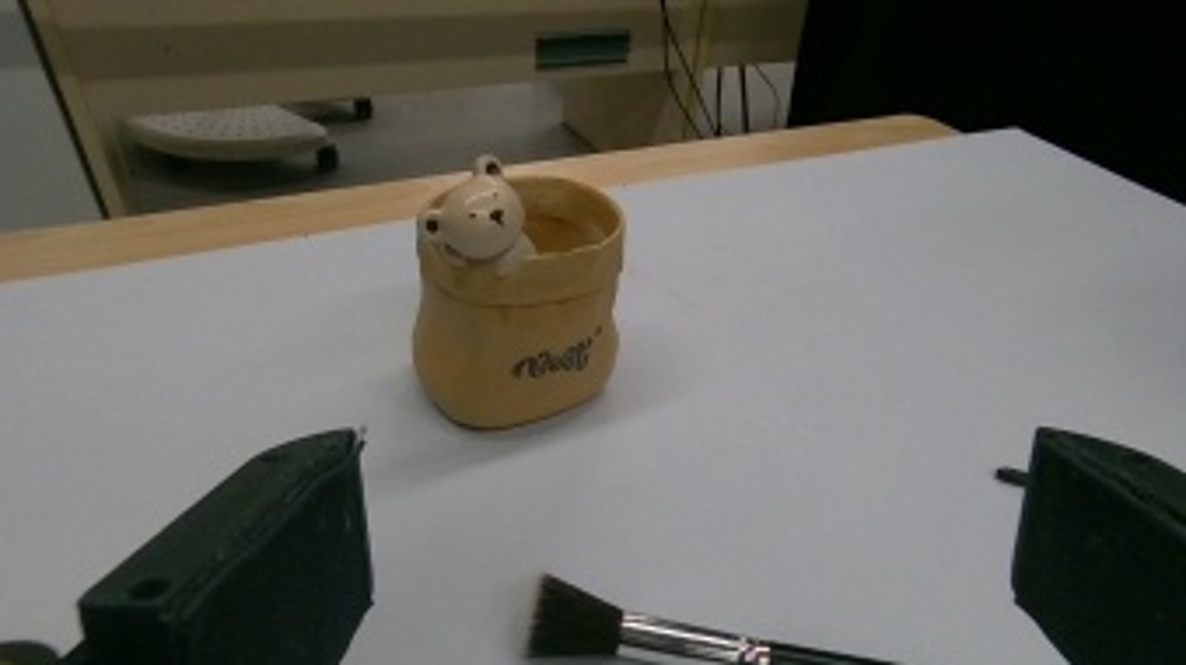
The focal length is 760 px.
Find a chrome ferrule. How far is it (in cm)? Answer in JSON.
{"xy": [666, 642], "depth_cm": 23.2}
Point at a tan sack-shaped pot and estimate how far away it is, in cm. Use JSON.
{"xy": [516, 330], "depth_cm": 27.8}
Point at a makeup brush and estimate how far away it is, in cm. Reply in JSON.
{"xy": [579, 628], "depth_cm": 23.0}
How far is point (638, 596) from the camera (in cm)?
25.3
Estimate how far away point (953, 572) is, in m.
0.273
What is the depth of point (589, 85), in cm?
204.6
